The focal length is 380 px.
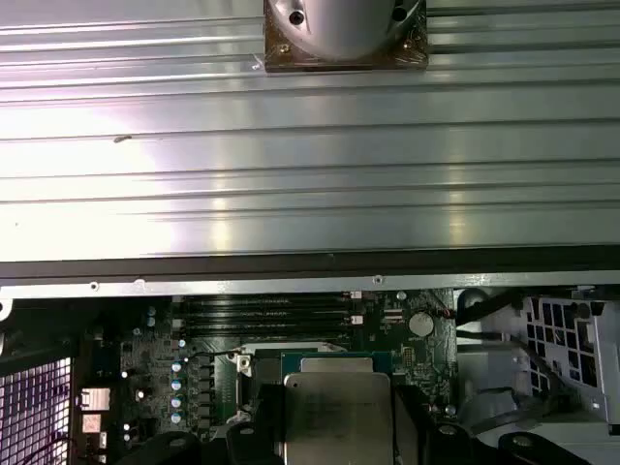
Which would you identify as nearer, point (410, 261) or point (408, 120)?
point (410, 261)

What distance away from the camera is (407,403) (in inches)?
5.06

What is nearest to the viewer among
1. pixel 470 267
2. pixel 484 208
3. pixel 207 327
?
pixel 470 267

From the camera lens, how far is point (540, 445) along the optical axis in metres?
0.096

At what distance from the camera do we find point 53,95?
1.266 ft

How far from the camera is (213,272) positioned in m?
0.183

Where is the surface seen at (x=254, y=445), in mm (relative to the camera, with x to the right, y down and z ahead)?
(-14, 53, 96)

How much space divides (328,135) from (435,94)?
111 millimetres

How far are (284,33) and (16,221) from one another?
1.056 feet

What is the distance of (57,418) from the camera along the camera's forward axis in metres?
0.276

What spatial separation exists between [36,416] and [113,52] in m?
0.339

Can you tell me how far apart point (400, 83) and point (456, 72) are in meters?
0.056

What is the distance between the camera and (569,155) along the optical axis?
360 millimetres

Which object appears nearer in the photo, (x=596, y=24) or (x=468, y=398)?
(x=468, y=398)

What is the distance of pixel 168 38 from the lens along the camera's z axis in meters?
0.391

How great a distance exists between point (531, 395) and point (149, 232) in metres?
0.371

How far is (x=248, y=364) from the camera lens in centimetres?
31.8

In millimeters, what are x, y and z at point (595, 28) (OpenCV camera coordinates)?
(278, -204, 370)

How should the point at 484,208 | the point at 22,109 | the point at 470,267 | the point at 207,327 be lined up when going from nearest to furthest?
the point at 470,267 → the point at 207,327 → the point at 484,208 → the point at 22,109

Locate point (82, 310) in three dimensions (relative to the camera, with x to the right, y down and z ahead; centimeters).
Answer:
(-15.9, 5.1, 26.6)

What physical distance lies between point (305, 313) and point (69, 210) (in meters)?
0.256

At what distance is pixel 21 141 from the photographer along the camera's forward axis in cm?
38.2

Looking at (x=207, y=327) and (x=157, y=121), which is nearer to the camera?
(x=207, y=327)
